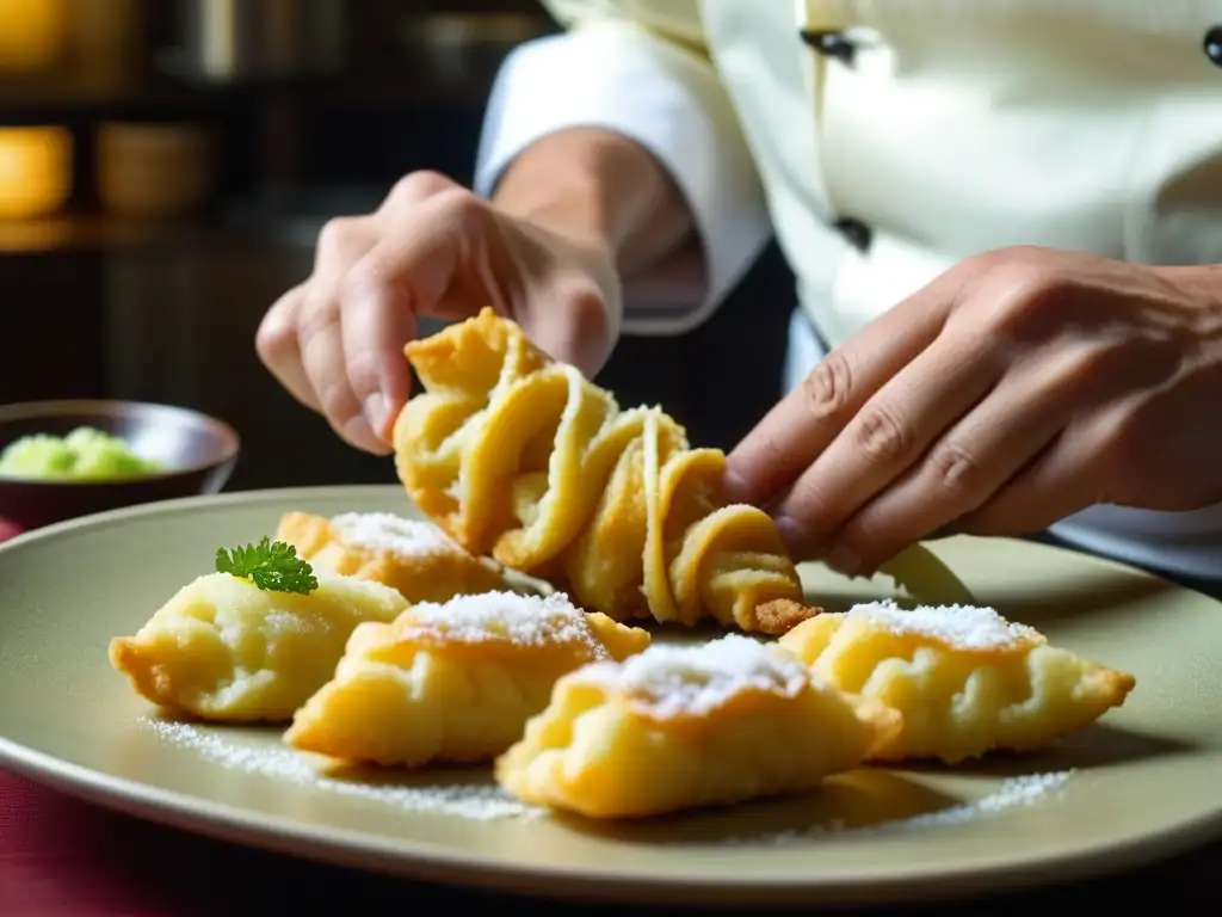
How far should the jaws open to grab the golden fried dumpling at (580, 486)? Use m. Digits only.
0.053
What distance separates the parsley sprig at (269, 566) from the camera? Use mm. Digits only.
664
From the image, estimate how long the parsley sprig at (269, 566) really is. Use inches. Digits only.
1.0
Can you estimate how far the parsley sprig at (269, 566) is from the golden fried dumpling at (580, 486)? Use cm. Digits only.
11.3
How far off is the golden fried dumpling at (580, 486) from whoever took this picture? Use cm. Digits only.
74.7
